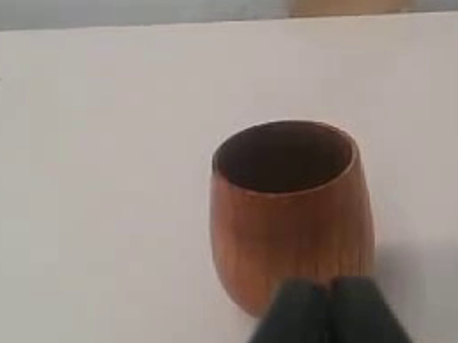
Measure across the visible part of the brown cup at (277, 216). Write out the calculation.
Actual span ≈ 7.0 cm
Edges: (210, 231), (367, 197)
Apparent span = √((367 - 210)² + (231 - 197)²) = 161 px
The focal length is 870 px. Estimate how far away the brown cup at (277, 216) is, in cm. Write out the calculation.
Depth = focal length × actual span / apparent span = 870 × 7.0 / 161 = 37.8 cm
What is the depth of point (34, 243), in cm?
46.9
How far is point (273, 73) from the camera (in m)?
0.63
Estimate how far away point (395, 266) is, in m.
0.44
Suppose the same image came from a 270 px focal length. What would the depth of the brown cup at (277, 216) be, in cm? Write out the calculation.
Depth = focal length × actual span / apparent span = 270 × 7.0 / 161 = 11.7 cm
